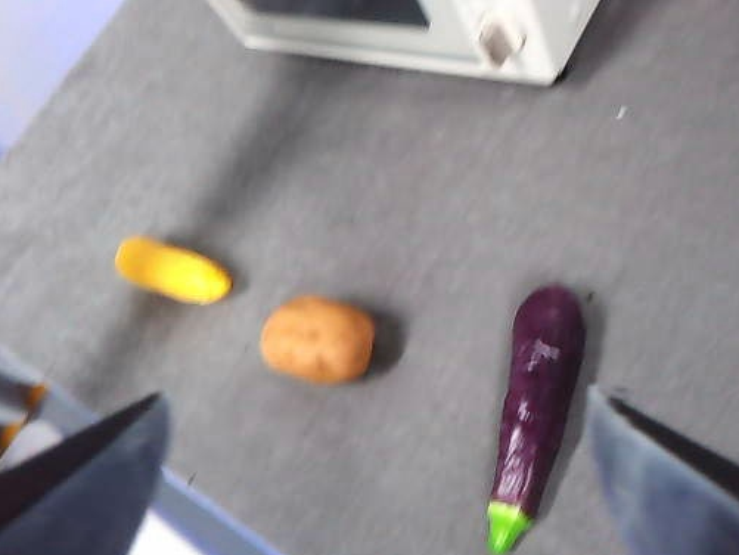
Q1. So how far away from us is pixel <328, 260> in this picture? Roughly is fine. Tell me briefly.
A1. About 560 mm.

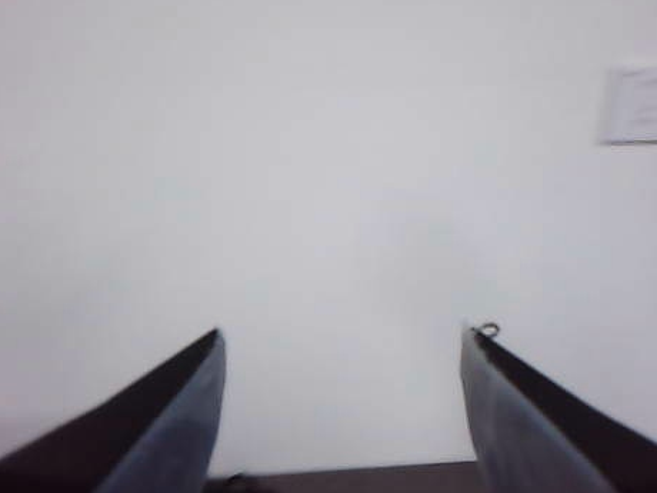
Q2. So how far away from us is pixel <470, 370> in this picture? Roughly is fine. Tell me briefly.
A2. About 124 mm.

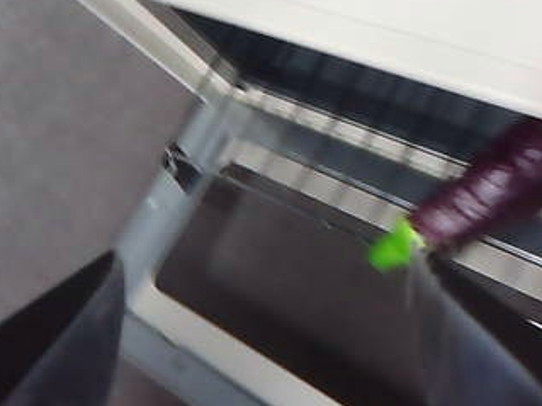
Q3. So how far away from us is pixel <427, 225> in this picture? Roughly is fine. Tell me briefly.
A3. About 330 mm.

